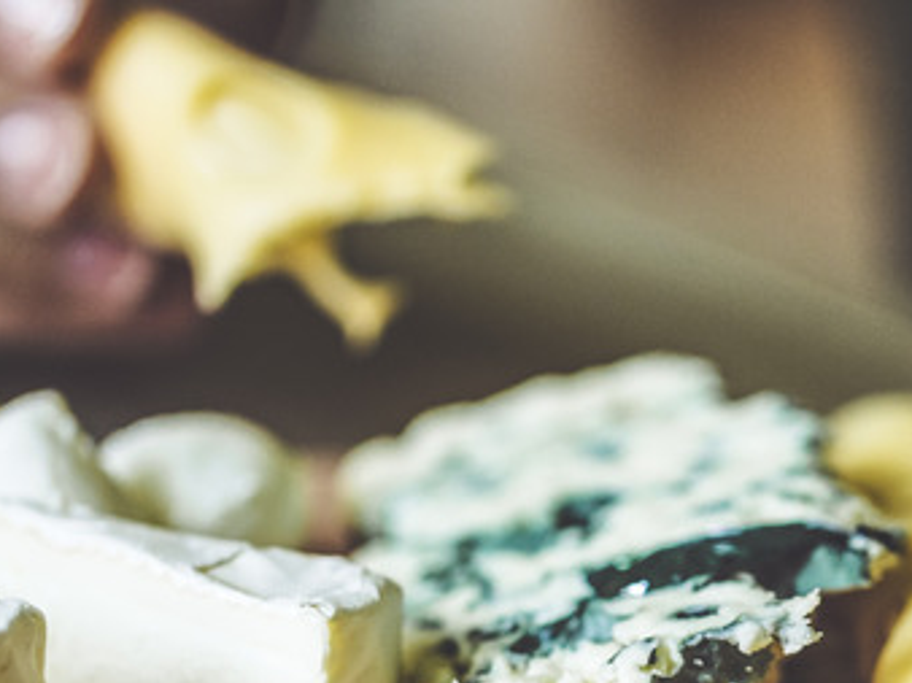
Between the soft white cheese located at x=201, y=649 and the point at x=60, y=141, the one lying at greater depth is the point at x=60, y=141.
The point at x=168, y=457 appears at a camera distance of 417 mm.
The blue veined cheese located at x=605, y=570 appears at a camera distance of 391 mm.
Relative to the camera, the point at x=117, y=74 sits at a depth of 473 mm.
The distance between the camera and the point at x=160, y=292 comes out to 526 mm.
